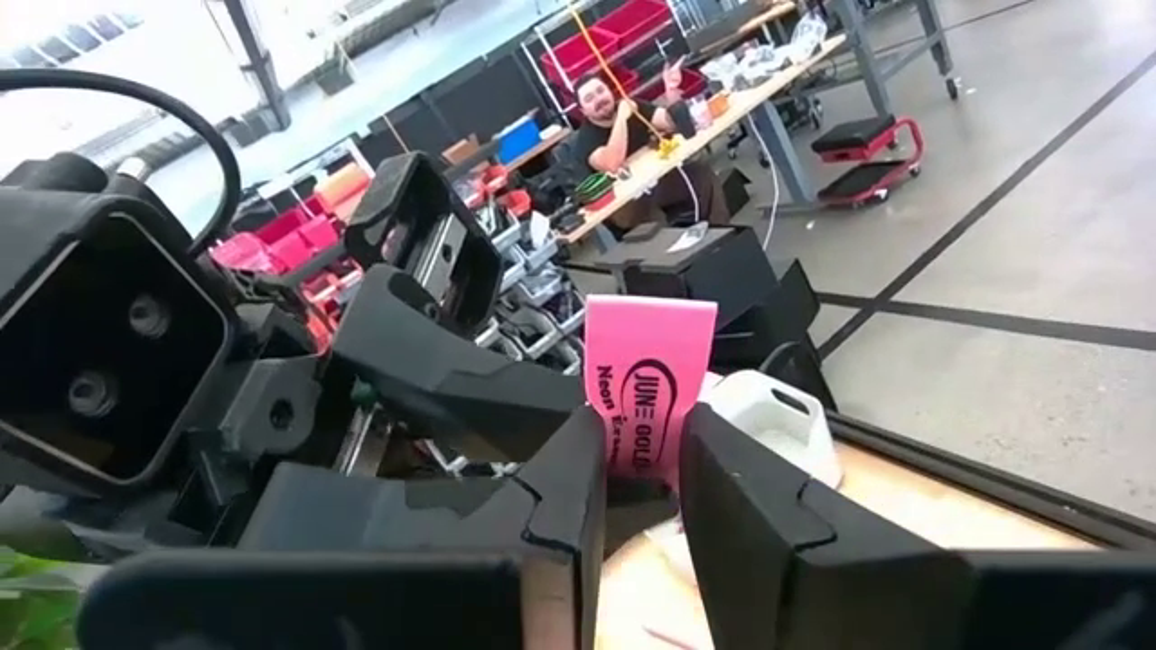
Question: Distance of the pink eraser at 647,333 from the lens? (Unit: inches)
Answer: Somewhere near 3.7 in.

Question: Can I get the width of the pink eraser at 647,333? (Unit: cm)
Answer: That'd be about 1.9 cm.

